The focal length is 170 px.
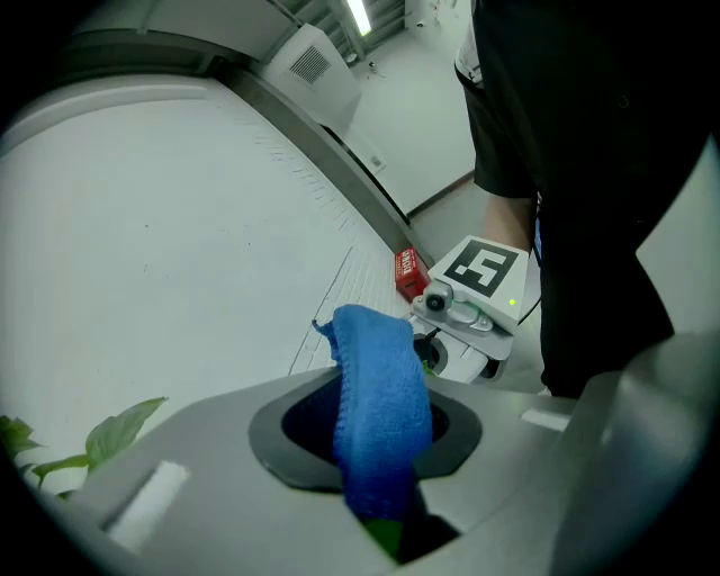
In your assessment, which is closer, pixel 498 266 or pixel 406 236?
pixel 498 266

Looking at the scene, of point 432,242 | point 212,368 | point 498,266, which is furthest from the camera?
point 432,242

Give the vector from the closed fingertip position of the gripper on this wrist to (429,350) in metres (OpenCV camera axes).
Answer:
(0.059, 0.008, 0.036)

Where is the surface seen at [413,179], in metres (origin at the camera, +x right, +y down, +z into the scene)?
(1.118, -2.123, 3.006)

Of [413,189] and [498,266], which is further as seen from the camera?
[413,189]

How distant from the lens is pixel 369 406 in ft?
0.207

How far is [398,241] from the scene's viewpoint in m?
1.534

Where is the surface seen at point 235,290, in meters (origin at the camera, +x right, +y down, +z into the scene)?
(-0.381, 0.019, 0.462)

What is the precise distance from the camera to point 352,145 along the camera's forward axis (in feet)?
9.155

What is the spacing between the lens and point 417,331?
0.156 meters

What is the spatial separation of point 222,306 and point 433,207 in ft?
11.939

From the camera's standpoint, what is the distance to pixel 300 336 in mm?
568

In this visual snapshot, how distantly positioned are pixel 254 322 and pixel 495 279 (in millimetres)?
570

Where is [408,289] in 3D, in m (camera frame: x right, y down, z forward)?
(0.405, 0.040, 1.313)

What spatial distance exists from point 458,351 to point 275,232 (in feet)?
2.510

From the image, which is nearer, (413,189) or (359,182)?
(359,182)

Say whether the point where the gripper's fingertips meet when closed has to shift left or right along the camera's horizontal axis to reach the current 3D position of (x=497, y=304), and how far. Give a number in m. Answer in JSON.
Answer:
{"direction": "right", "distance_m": 0.096}

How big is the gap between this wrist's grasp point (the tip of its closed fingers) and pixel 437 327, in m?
0.078

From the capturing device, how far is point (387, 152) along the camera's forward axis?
277.3 centimetres

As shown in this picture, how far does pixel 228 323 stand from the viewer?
41.0cm

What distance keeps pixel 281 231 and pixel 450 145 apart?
3.604 meters

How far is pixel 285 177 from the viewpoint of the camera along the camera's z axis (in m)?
0.886

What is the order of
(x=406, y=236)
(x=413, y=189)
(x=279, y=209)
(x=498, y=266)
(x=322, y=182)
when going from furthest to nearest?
(x=413, y=189)
(x=406, y=236)
(x=322, y=182)
(x=279, y=209)
(x=498, y=266)

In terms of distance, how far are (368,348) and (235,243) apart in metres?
0.647

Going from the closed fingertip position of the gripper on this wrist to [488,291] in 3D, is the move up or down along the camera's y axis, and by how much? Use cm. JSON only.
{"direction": "up", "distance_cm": 4.8}

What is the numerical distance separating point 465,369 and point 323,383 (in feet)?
0.356

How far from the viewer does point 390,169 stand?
297.3 centimetres
